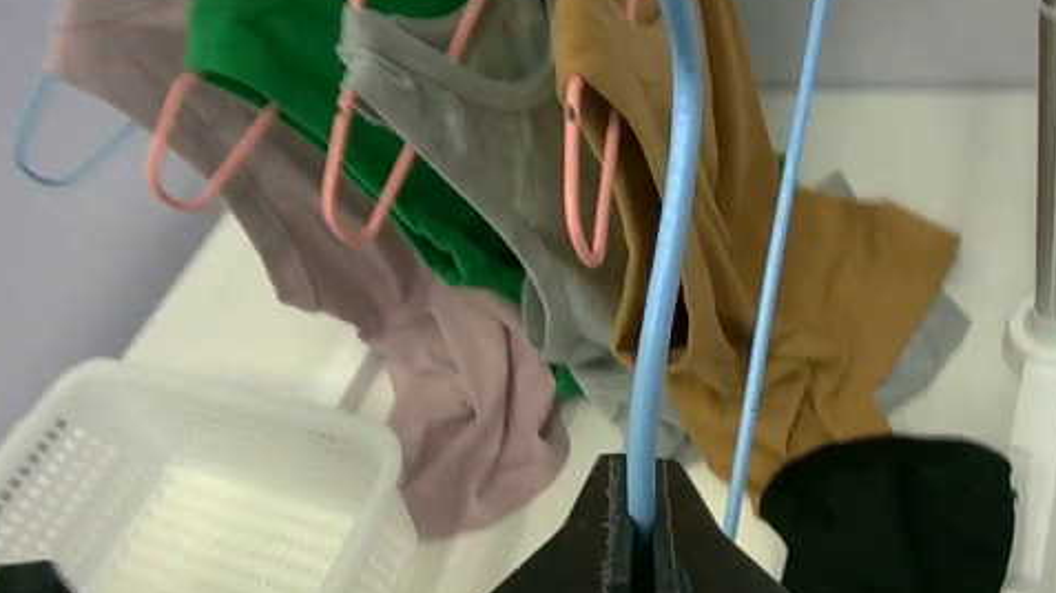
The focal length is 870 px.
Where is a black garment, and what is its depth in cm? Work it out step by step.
Position in the image: (893, 523)
Edges: (775, 531), (1012, 531)
Span in pixels = 1012 − 775 = 237 px
Physical span ≈ 13.0 cm
Distance from the camera = focal length × physical span / span in pixels = 870 × 13.0 / 237 = 47.7 cm
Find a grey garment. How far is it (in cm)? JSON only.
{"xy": [941, 333], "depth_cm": 57.6}
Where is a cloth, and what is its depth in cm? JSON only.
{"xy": [868, 266], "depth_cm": 61.3}
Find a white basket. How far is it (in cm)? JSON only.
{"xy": [189, 498], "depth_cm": 69.3}
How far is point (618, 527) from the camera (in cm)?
10.9
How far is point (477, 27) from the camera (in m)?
0.431
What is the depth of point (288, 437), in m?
0.590
